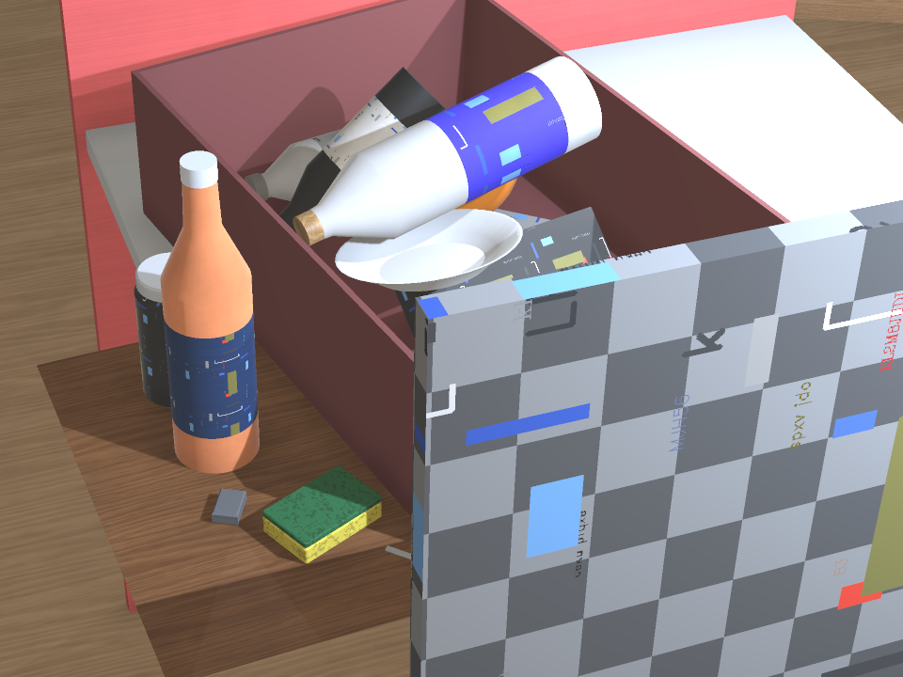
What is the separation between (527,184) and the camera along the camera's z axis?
2071 millimetres

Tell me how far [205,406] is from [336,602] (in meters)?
0.211

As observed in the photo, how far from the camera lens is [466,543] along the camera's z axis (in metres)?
1.092

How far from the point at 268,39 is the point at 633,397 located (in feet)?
3.313

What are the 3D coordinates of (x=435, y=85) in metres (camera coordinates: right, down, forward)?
(-0.018, -0.283, 2.132)

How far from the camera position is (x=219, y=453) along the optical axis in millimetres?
1677

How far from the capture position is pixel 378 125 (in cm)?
189.3

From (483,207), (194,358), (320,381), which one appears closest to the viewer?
(194,358)

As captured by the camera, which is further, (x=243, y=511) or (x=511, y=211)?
(x=511, y=211)

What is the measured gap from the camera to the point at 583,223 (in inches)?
73.21

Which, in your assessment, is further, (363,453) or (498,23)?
(498,23)

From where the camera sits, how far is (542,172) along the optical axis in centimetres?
206.6

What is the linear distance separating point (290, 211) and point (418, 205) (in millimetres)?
205

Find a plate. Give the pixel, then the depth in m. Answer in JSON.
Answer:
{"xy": [432, 251], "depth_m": 1.796}

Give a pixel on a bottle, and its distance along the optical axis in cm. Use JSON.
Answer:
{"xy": [457, 155], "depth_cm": 177.2}

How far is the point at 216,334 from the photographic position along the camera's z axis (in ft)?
5.245

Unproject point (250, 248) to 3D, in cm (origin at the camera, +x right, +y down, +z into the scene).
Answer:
(-18.7, -8.4, 178.1)

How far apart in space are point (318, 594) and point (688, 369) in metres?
0.589

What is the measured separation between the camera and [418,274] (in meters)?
1.751
